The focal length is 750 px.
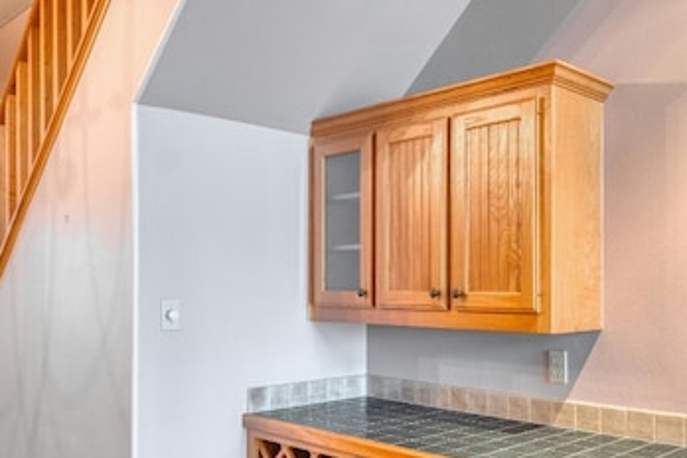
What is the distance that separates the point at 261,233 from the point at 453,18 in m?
1.08

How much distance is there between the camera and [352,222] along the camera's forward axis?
287cm

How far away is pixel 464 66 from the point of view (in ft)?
9.28

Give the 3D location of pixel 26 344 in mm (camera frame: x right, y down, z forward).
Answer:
(-1319, 493, 3283)

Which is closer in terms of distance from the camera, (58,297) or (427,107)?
(427,107)

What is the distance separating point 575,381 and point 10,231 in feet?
8.10

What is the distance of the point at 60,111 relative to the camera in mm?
3068

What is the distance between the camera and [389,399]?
3008 millimetres

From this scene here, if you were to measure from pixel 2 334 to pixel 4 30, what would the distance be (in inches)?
64.4

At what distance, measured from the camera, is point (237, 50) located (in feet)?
8.34

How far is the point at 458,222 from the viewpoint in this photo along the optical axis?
94.8 inches

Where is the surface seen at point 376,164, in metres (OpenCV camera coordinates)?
(0.12, -0.23, 2.73)

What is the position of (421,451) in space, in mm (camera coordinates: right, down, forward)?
(229, 654, 2149)

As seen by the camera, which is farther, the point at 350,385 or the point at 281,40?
the point at 350,385

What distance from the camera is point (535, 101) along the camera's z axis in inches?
86.8

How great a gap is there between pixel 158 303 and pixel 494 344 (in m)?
1.18

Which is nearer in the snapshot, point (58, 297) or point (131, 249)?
point (131, 249)

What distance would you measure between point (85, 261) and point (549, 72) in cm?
178

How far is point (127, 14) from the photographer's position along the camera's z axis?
2649 mm

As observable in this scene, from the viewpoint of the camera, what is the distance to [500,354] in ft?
8.60

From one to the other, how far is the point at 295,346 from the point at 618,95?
1.51m
